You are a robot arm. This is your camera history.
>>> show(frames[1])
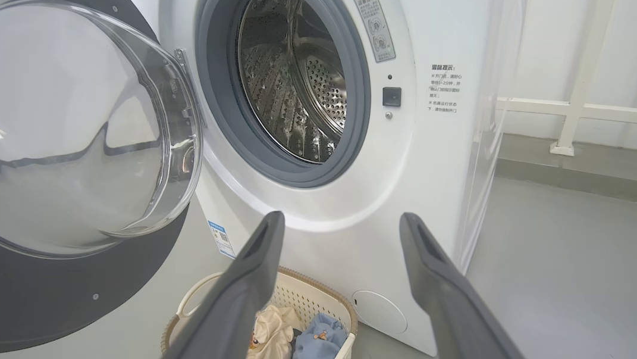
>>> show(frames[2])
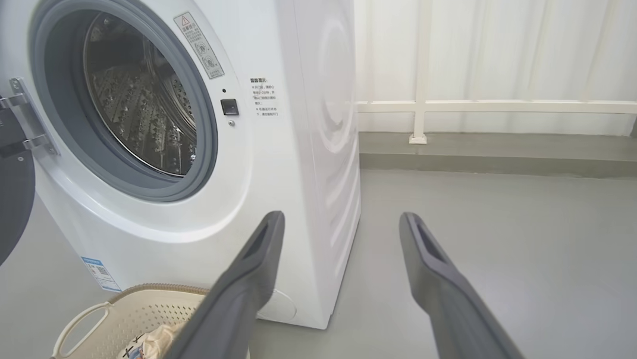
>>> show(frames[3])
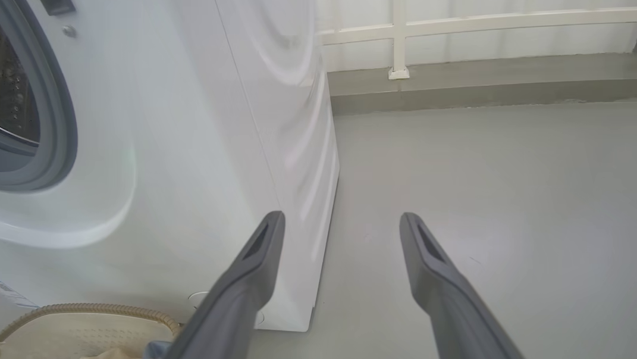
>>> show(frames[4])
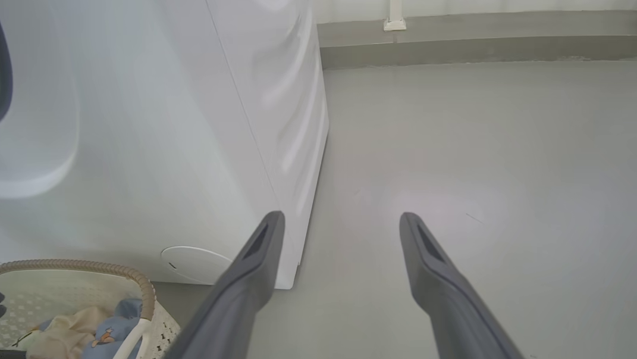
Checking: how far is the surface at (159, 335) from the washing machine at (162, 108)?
About 24.1 cm.
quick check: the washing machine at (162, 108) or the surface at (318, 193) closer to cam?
The washing machine at (162, 108) is in front.
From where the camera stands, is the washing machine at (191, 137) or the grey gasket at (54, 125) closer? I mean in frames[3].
It's the washing machine.
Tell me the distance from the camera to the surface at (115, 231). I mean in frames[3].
Close to 33.1 cm.
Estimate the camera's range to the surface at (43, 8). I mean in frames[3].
21.1 cm from the camera.
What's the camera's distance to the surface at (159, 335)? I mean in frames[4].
The depth is 30.6 cm.
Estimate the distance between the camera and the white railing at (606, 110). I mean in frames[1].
I'd estimate 87.4 cm.
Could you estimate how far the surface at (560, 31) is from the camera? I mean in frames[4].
83.3 cm.
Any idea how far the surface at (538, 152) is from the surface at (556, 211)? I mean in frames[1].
Looks like 28.0 cm.
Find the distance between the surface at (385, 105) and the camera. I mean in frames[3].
That's 100.6 cm.
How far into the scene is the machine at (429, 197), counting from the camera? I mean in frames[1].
The camera is 35.3 cm from the machine at (429, 197).
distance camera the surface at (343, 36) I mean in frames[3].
About 104.1 cm.
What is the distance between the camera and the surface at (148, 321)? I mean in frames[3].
About 37.5 cm.
